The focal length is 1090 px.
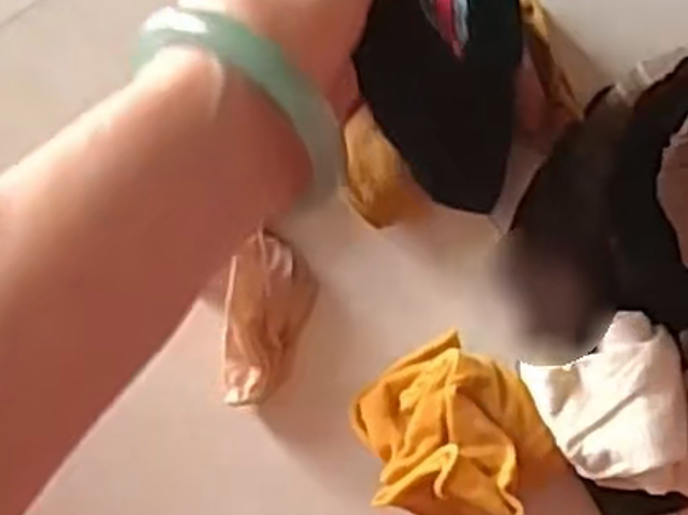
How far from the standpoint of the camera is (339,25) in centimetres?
30.7

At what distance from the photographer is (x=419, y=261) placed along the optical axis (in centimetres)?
47.1

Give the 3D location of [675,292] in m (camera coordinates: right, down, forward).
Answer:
(0.135, 0.014, 0.423)

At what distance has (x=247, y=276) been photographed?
45.6cm

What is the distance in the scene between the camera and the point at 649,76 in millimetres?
428

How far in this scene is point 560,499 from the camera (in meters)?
0.457

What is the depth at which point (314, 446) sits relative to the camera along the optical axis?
1.584ft

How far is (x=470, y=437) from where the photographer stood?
1.399ft

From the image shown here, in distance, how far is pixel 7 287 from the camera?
248mm

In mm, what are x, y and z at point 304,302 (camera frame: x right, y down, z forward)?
(-14, 20, 474)

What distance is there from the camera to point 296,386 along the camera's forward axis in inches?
18.97
